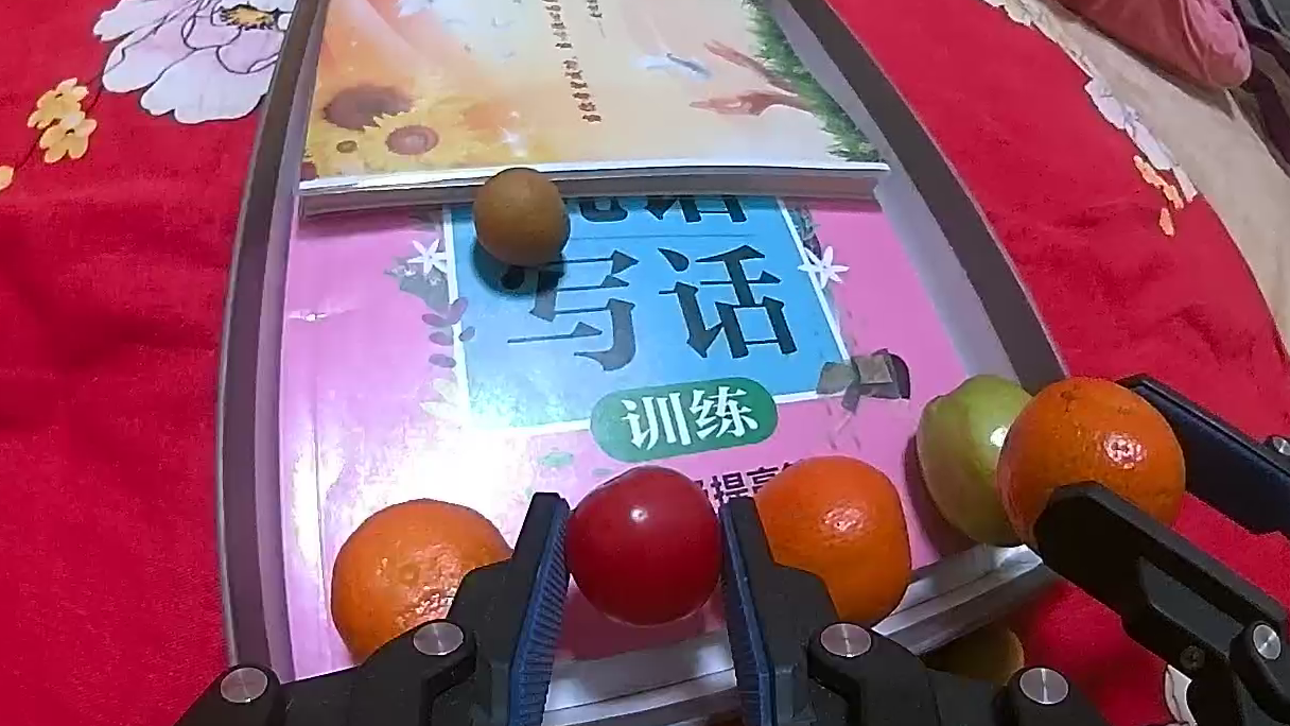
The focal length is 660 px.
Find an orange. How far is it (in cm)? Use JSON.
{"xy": [410, 570], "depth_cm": 10.5}
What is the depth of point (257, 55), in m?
0.200
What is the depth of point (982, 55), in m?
0.329
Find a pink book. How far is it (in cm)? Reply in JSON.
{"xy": [367, 384], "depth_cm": 15.2}
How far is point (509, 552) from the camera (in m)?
0.119
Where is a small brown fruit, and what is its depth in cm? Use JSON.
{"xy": [521, 214], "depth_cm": 16.6}
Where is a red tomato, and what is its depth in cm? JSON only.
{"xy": [645, 540], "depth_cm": 10.6}
